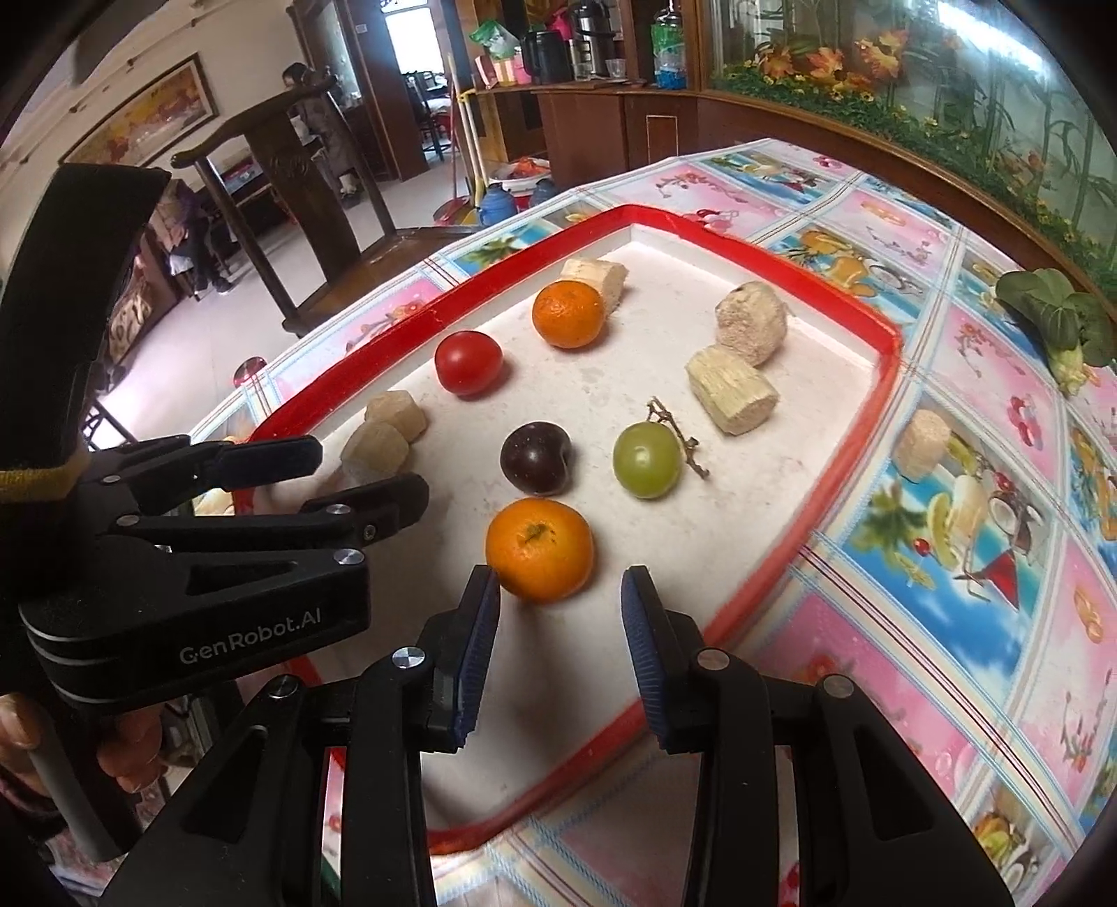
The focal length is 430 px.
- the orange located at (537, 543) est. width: 34 mm
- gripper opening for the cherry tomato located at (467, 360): 31 mm
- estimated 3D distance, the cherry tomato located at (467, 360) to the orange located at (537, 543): 97 mm
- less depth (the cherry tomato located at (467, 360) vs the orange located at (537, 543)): The orange
